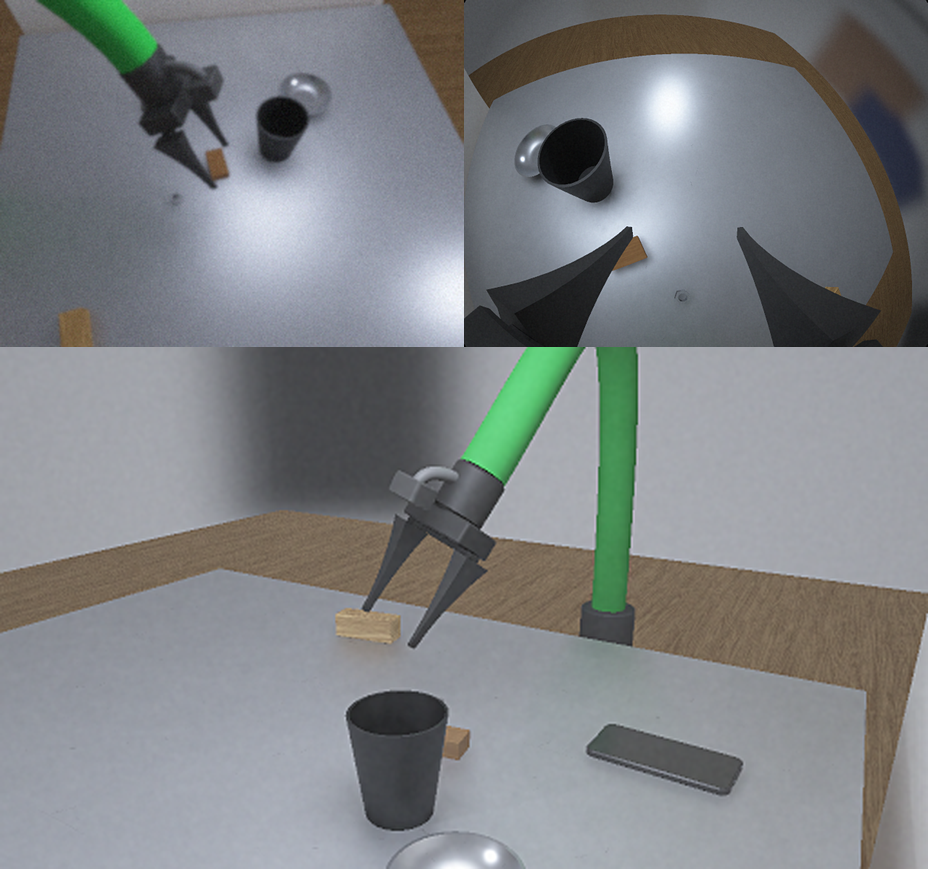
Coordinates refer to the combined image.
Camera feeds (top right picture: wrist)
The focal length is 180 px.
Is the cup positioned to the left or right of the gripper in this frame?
left
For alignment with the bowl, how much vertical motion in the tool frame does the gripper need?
up: 7.7 cm
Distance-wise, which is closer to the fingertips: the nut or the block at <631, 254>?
the block
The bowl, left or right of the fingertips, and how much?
left: 30.7 cm
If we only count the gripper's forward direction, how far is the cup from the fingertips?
10.5 cm
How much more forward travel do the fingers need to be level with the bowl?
11.7 cm
